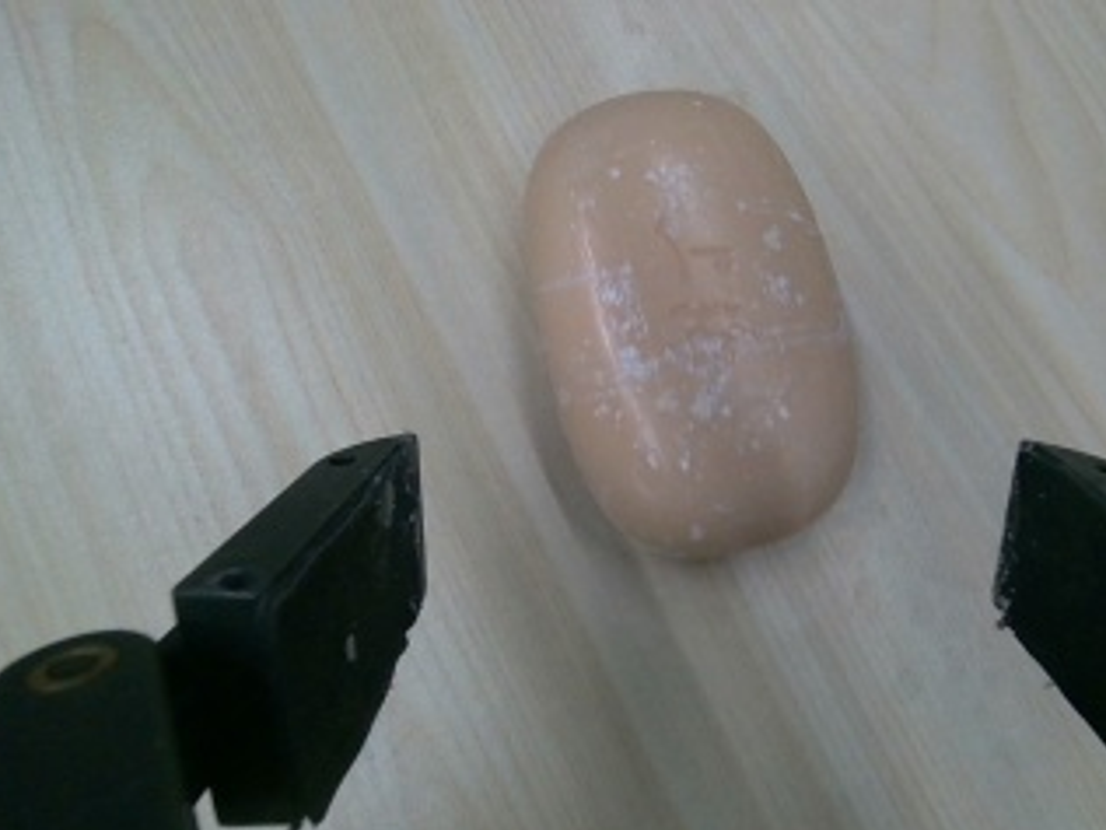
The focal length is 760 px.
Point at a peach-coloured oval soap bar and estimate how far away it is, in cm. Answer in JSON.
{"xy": [680, 271], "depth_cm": 13.8}
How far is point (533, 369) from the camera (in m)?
0.159
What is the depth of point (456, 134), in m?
0.165
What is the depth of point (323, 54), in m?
0.165
